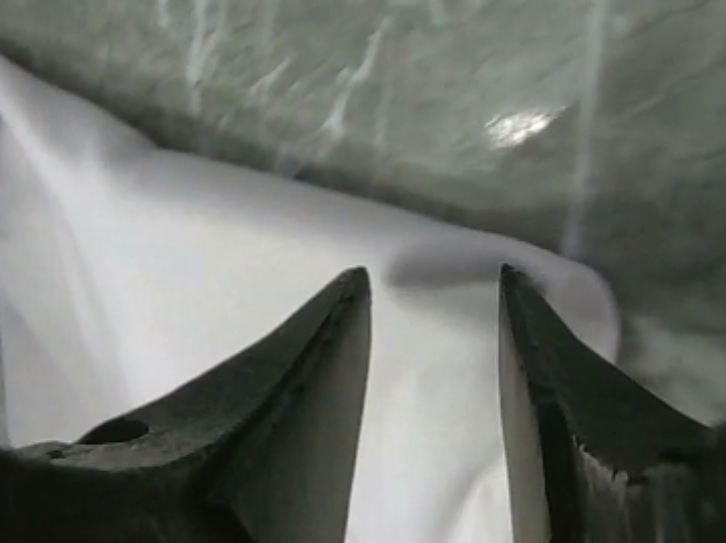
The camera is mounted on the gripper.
- I want to know how far the white cloth seen at (143, 262) is from the camera. In inches, please.
= 8.8
- What lateral correction lines the TCP up with the white cloth seen at (143, 262)? In inches, please.
= 3.3 to the left
